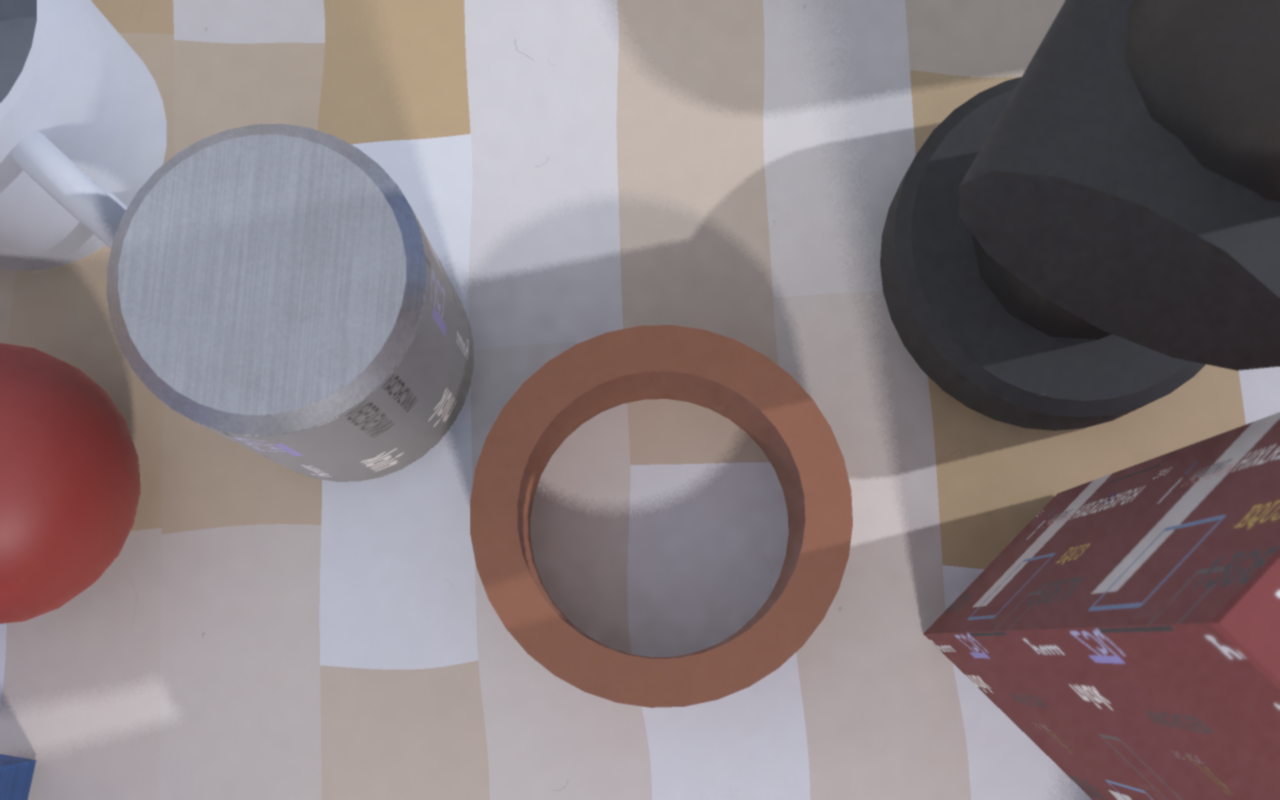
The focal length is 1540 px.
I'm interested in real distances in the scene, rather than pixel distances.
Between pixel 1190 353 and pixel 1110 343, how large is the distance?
0.273ft

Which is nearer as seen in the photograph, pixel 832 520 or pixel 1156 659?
pixel 1156 659

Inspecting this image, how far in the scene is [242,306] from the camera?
1.152 ft

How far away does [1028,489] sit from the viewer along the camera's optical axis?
455 mm

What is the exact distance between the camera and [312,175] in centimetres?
35.6

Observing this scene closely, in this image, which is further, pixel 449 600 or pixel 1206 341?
pixel 449 600

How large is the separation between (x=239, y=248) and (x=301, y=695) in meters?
0.152

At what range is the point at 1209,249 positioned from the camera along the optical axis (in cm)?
28.9

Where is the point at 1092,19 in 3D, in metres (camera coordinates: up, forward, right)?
(0.077, 0.312, 0.092)

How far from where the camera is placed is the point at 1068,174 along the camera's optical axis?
0.295m

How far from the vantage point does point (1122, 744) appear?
34.1 cm

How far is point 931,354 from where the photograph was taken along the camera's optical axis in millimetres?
437

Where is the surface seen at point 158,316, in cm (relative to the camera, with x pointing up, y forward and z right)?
(1.9, 35.1, -11.0)

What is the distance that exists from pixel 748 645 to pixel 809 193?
146 mm

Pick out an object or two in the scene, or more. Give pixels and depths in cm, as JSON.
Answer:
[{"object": "mug", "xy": [74, 117], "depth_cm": 40.4}]

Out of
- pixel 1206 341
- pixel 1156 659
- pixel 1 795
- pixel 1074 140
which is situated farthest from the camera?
pixel 1 795

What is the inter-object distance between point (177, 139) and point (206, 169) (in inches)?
4.95

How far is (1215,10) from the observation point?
261 mm
